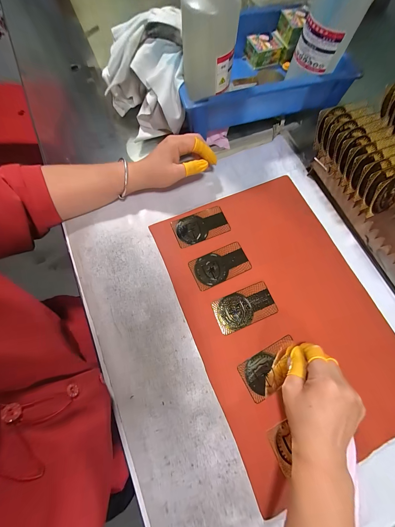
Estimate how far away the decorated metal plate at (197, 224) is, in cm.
32.4
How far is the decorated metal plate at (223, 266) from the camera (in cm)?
30.5
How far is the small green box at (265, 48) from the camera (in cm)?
39.6
